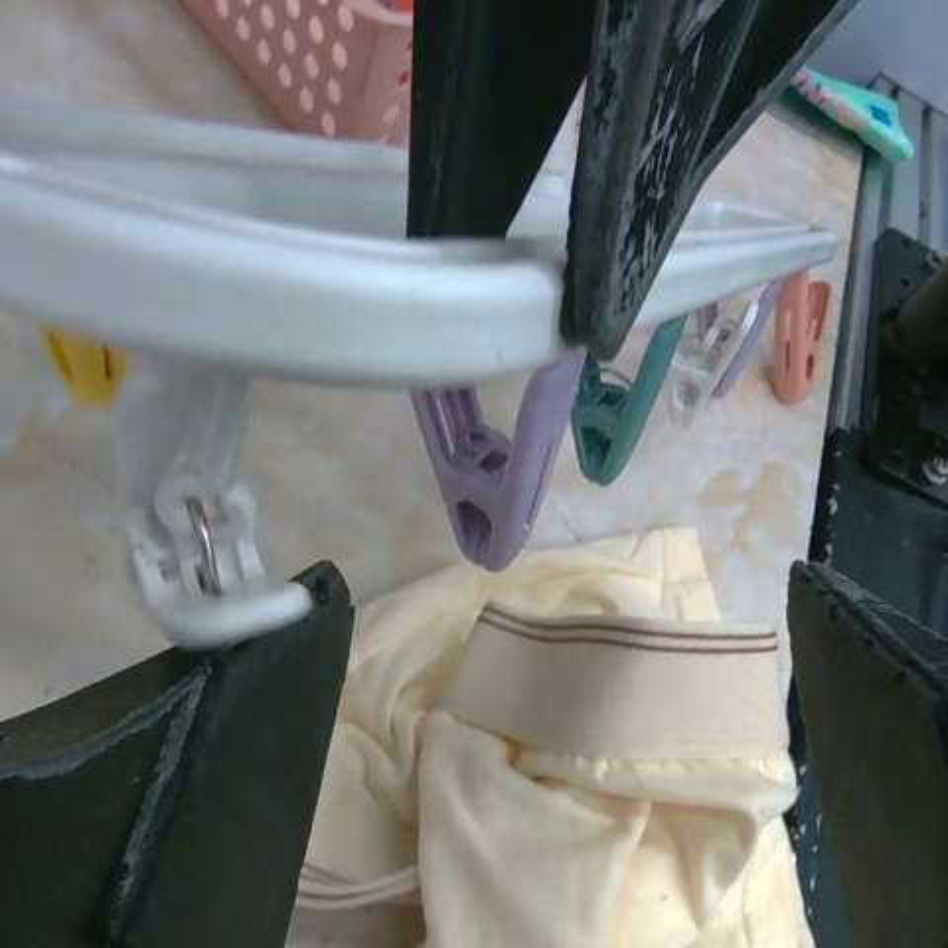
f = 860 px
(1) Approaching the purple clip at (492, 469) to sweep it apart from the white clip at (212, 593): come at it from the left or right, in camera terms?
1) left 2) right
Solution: 1)
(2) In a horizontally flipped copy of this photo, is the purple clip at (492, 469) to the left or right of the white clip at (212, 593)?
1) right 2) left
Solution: 2)
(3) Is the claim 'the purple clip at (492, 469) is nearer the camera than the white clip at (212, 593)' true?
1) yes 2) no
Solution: 2)
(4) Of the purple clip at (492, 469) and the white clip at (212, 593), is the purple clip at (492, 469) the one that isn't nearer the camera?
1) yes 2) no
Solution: 1)
